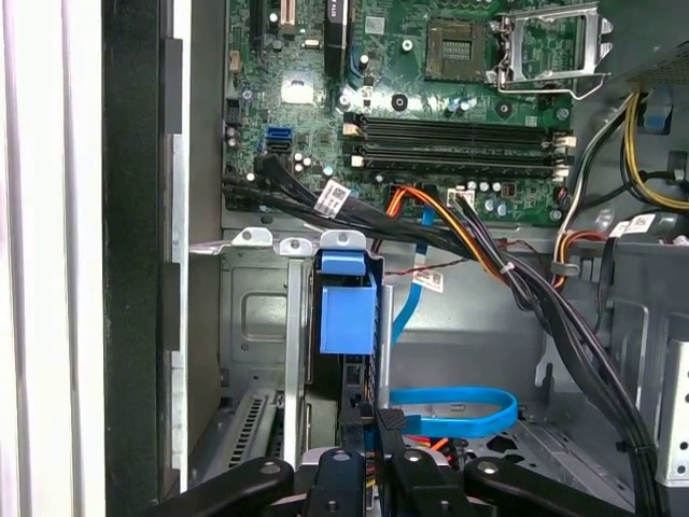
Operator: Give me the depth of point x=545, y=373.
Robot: The camera sees point x=545, y=373 at a depth of 27.9 cm.
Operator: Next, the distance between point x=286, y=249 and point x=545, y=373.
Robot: Point x=286, y=249 and point x=545, y=373 are 20.8 cm apart.
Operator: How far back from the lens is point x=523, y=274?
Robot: From where the picture was taken, point x=523, y=274 is about 25.7 cm away.
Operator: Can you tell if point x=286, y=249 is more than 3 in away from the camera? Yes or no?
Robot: yes
